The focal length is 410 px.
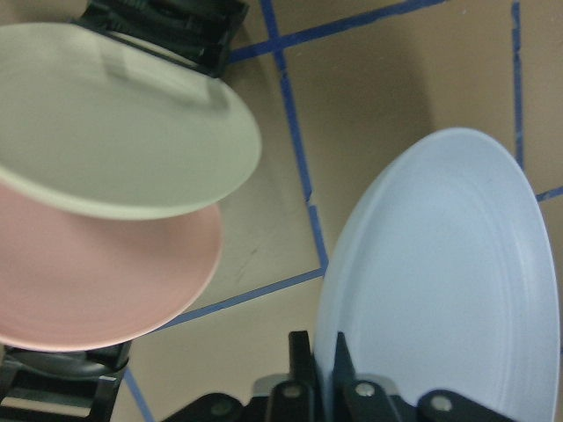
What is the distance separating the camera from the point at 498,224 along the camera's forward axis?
238mm

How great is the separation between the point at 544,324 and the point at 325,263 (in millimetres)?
236

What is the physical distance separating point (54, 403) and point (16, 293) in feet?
0.325

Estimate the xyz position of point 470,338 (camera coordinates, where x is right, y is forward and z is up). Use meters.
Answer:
(0.108, 0.238, -0.075)

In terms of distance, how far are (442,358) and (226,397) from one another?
16.4cm

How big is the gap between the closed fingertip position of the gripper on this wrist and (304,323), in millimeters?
322

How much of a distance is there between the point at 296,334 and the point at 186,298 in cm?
17.2

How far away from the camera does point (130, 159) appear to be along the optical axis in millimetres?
263

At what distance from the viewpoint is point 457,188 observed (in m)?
0.222

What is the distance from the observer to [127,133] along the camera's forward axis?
282 mm

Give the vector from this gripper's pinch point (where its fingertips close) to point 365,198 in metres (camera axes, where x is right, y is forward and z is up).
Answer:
(0.022, 0.012, 0.064)

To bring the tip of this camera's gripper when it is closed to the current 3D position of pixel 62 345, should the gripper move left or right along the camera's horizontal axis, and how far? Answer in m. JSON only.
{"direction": "left", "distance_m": 0.159}

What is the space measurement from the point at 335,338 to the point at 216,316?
1.076ft

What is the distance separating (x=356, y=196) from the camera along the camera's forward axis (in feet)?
1.424

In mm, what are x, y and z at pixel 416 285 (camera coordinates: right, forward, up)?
(71, 219, -40)

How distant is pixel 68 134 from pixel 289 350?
203 millimetres

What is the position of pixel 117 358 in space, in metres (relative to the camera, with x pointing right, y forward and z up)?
(-0.137, 0.332, -0.121)

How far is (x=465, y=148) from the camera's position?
0.668ft

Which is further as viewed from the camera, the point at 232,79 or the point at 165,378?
the point at 165,378

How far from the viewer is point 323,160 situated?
414 millimetres

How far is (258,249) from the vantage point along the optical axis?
0.432 m

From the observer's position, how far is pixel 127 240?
33.9cm

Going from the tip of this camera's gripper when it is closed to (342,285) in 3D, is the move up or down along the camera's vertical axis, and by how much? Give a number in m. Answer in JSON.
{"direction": "up", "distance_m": 0.031}

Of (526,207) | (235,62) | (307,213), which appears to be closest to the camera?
(526,207)

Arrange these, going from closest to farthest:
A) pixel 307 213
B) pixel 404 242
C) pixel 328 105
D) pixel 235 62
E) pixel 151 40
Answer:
pixel 404 242
pixel 151 40
pixel 235 62
pixel 328 105
pixel 307 213

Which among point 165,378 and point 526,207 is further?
point 165,378

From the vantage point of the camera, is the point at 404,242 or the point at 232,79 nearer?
the point at 404,242
